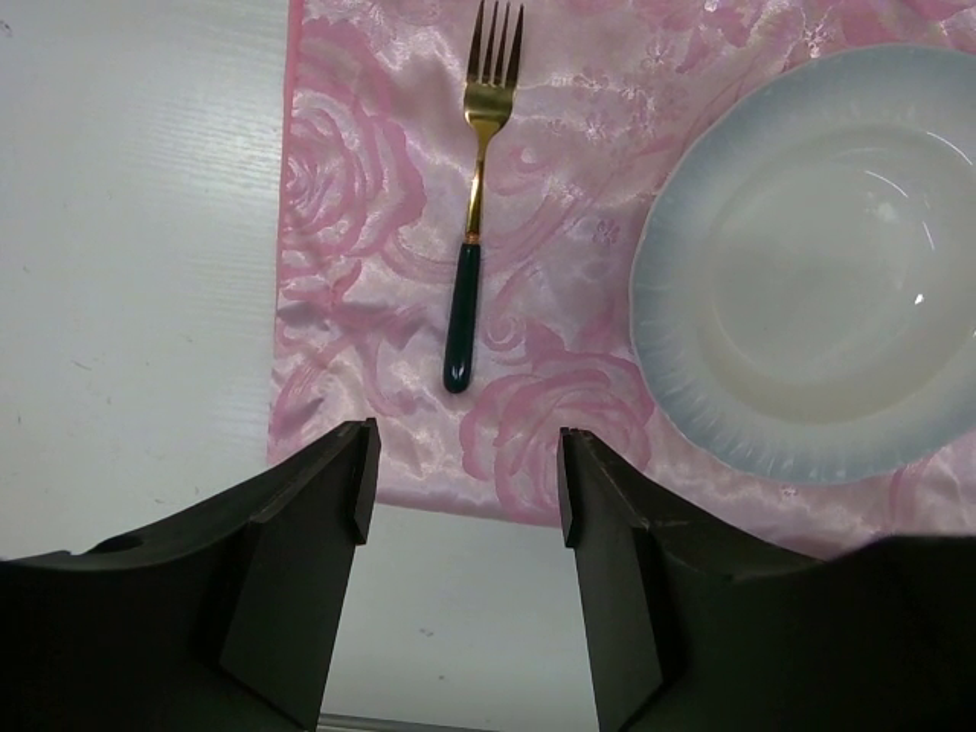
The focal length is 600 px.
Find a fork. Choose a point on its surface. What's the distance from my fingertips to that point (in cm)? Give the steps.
Where the fingertips would meet: at (463, 438), depth ≈ 14.9 cm
Fork: at (490, 90), depth ≈ 28.3 cm
Ahead = object depth − fingertip depth = 28.3 − 14.9 = 13.4 cm
Right of the fingertips ≈ 0.7 cm
Down from the fingertips ≈ -15.0 cm
Distance = √(ahead² + right² + down²) = √(13.4² + 0.7² + (-15.0)²) = 20.1 cm
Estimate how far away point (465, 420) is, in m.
0.339
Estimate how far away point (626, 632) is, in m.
0.086
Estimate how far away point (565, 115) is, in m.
0.287
